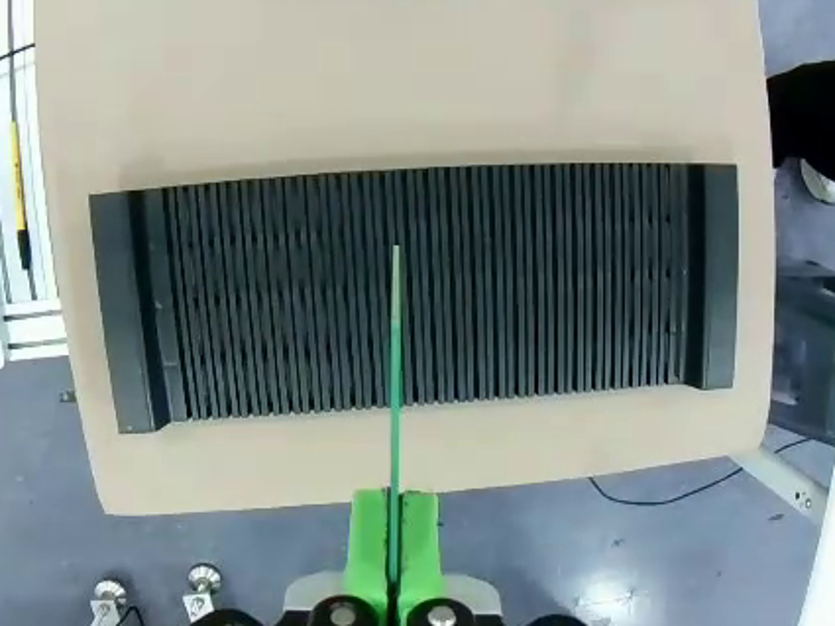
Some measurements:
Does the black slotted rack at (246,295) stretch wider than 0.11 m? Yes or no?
Yes
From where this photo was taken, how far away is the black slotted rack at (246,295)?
20.0 in
